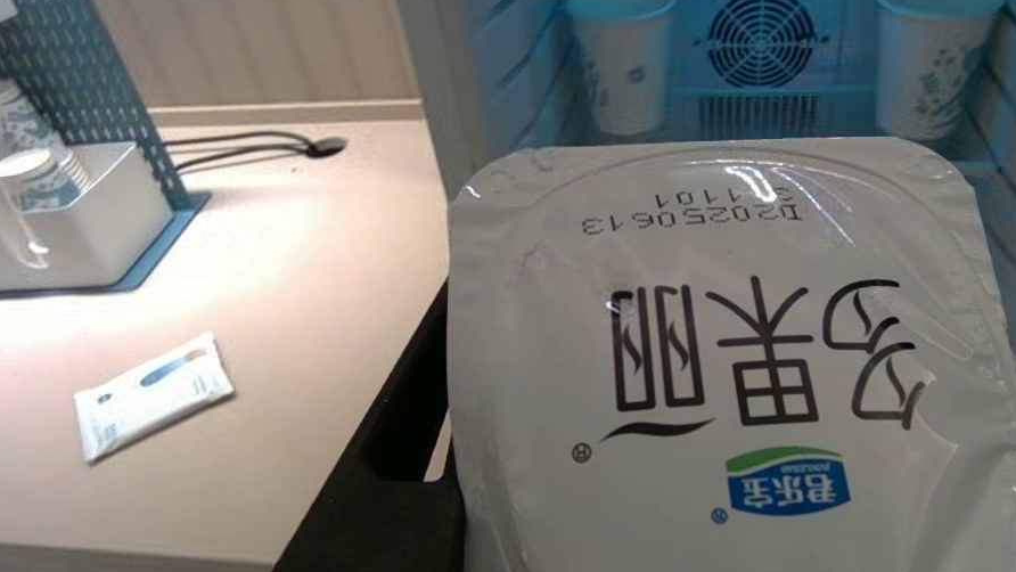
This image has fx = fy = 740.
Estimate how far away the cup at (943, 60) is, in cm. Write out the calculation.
Real size ≈ 6.1 cm
Opposite edges: (879, 60), (981, 61)
Size in the image = √((981 − 879)² + (61 − 60)²) = 102 px
Distance from the camera = focal length × real size / size in the image = 740 × 6.1 / 102 = 44.3 cm
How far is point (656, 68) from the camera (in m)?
0.512
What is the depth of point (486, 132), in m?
0.417
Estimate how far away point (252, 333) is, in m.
0.725
